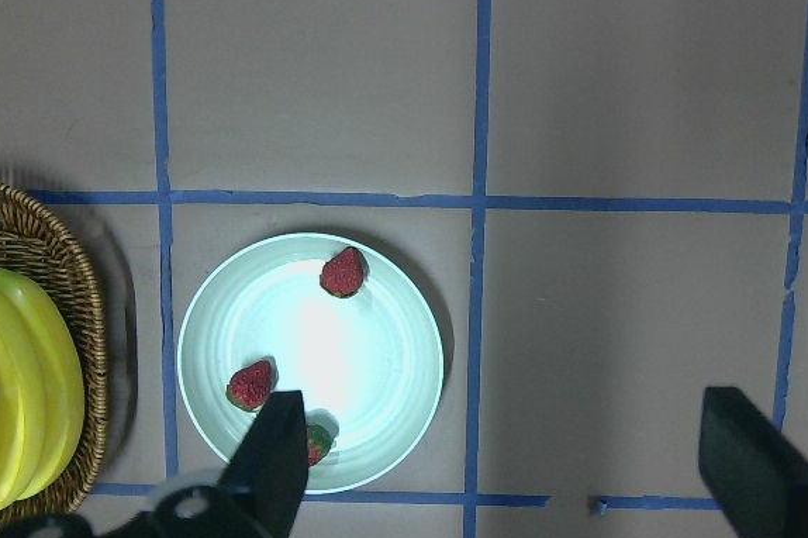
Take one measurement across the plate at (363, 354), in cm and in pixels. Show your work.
Physical size ≈ 19.7 cm
Opposite edges: (187, 310), (435, 407)
Apparent size = √((435 − 187)² + (407 − 310)²) = 266 px
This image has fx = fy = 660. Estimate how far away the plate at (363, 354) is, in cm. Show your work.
Distance = focal length × physical size ÷ apparent size = 660 × 19.7 ÷ 266 = 48.9 cm
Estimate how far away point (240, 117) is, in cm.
48.9
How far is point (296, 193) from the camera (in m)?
0.49
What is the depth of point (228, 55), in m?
0.48
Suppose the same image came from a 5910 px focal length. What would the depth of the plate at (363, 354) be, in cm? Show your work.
Distance = focal length × physical size ÷ apparent size = 5910 × 19.7 ÷ 266 = 437.7 cm
